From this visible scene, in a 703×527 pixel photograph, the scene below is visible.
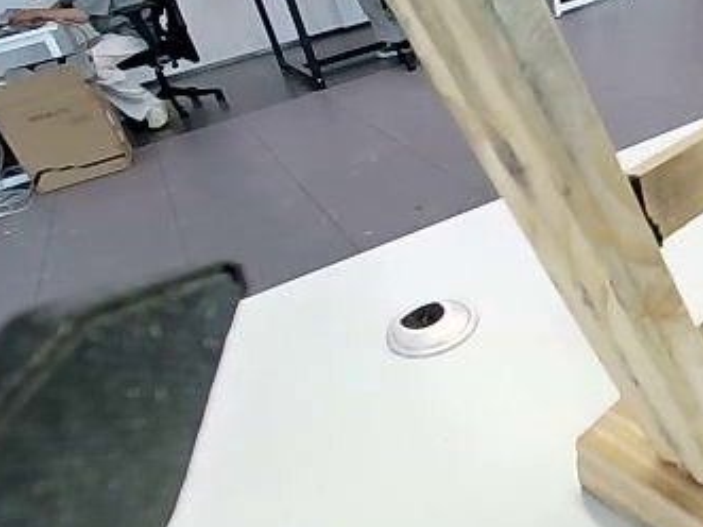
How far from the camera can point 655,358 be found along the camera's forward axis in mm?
177

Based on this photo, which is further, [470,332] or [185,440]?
[470,332]

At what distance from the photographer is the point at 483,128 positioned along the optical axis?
0.160m

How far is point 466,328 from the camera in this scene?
15.33 inches

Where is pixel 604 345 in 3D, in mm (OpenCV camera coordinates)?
(78, 26, 190)

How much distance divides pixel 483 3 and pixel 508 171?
0.144 feet

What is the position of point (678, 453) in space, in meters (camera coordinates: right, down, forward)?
(0.110, 0.065, 0.204)

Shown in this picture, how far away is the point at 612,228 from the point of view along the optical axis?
0.527ft

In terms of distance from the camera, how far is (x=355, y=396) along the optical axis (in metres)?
0.366

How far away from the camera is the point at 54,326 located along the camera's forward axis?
70 millimetres

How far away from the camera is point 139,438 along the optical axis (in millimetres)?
77

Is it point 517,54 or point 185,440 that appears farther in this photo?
point 517,54

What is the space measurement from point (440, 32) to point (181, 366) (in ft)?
0.336

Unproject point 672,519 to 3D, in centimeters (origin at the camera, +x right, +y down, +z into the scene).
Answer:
(11.4, 9.2, 21.6)

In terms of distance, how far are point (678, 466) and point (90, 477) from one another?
209 mm

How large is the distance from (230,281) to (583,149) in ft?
0.319

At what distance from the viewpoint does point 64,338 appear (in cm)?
6.9

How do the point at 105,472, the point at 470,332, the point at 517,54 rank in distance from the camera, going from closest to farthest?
the point at 105,472
the point at 517,54
the point at 470,332

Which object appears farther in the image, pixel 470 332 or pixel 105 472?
pixel 470 332

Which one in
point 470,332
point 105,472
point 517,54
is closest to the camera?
point 105,472

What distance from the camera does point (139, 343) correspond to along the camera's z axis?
7.7 cm

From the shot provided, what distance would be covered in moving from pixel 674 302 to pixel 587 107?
0.065 m

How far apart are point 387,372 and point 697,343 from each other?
217 mm
